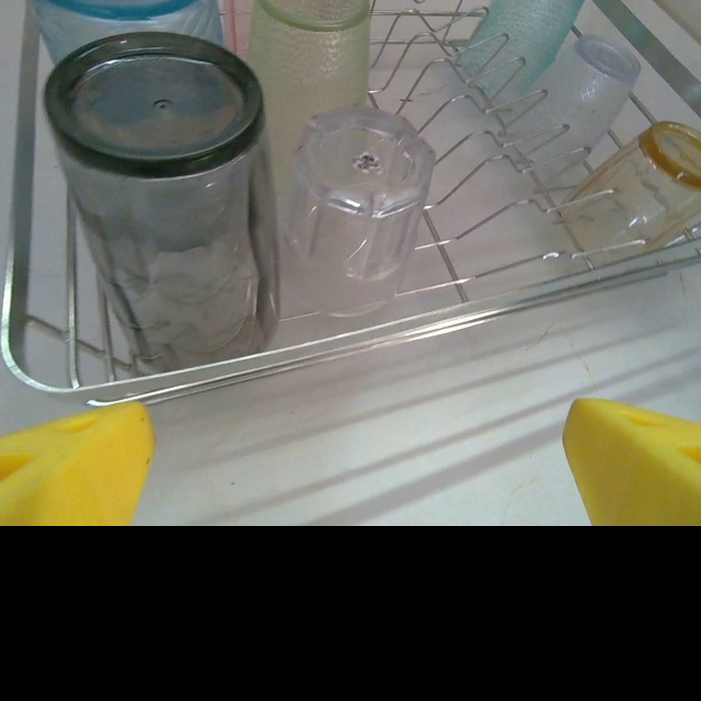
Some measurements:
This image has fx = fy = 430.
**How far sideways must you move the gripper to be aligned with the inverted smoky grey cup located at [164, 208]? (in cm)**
left by 5.5 centimetres

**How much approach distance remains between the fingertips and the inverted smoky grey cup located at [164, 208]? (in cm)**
4.8 centimetres

